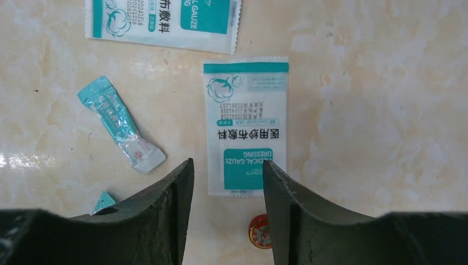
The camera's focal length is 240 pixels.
Q: Direction check: does moving the small teal sachet to the gauze pack mean going left or right in the image?
[a] right
[b] left
A: [a]
Q: Is the gauze pack less than 3cm in width?
[a] Yes
[b] No
A: [b]
